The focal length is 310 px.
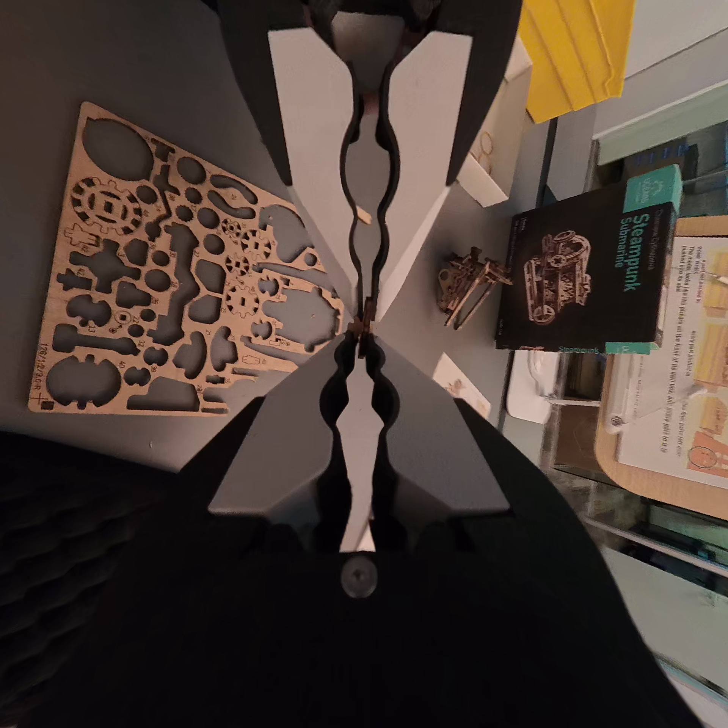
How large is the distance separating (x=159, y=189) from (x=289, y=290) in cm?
9.9

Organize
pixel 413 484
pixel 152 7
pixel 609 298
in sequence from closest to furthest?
1. pixel 413 484
2. pixel 152 7
3. pixel 609 298

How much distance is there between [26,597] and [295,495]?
0.19 m

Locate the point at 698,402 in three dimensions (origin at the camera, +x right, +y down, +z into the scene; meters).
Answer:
(0.373, 0.042, 0.340)

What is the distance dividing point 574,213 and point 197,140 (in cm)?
41.9

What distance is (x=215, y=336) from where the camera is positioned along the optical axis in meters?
0.21

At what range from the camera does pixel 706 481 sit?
0.33 m

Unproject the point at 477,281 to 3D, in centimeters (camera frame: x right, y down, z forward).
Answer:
(11.7, -8.5, 31.6)

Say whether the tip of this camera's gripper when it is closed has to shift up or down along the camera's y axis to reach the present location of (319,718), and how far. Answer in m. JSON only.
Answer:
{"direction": "down", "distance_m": 0.057}

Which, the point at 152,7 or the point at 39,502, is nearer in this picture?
the point at 39,502

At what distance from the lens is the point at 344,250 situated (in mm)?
125

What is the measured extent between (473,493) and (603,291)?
0.39m

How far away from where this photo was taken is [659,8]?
2.05 metres

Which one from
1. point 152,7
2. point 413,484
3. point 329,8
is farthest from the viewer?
point 152,7

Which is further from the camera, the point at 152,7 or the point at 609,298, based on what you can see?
the point at 609,298

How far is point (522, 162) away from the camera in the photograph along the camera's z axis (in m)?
0.46

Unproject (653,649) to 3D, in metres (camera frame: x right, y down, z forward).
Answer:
(2.588, 2.554, 2.734)

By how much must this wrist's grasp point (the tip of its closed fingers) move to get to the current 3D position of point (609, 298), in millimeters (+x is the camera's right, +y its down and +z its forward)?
(276, -60, 188)

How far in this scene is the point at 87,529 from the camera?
16.1 centimetres

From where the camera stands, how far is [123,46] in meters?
0.17

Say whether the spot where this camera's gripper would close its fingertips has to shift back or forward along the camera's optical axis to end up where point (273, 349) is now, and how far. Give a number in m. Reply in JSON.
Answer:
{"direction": "forward", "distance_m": 0.086}

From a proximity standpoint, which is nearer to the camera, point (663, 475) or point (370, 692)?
point (370, 692)

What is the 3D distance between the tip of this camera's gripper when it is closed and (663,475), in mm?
413

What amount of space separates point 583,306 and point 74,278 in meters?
0.46

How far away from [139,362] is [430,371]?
0.28 metres

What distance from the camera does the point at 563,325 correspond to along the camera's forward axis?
374 millimetres

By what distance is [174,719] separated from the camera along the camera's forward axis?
3.7cm
